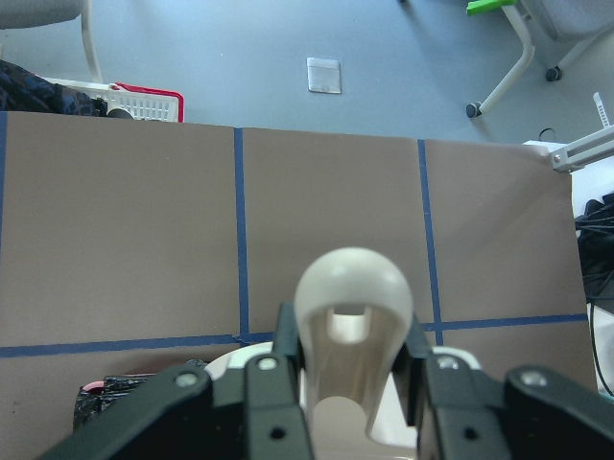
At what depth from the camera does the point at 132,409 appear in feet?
0.289

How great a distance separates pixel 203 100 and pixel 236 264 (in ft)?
4.057

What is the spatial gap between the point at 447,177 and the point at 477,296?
0.539 ft

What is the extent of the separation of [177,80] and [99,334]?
1319mm

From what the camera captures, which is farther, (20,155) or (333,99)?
(333,99)

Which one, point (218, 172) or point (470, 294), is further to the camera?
point (470, 294)

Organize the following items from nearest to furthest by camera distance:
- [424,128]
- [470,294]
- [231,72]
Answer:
[470,294] < [231,72] < [424,128]

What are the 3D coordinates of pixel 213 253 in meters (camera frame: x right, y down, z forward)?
(-0.111, 0.028, 0.502)

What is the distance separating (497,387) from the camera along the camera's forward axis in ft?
0.353

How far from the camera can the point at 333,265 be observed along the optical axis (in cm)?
12.3

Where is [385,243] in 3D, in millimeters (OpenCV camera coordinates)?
(94, 19, 563)

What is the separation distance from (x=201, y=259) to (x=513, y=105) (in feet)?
6.378

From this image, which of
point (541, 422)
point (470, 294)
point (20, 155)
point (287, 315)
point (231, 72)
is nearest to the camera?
point (541, 422)

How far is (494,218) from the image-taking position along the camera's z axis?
61.6 cm

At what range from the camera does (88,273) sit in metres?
0.463

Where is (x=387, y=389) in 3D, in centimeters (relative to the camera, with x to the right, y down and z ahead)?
(2.5, 5.4, 14.7)

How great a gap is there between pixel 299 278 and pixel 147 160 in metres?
0.220

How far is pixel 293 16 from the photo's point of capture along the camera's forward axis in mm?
1810

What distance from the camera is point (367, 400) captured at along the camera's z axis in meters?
0.153

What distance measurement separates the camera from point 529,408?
0.097 metres

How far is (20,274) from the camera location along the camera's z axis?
44.3 centimetres

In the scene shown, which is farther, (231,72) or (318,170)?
(231,72)

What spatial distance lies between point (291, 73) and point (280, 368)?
1.746 metres
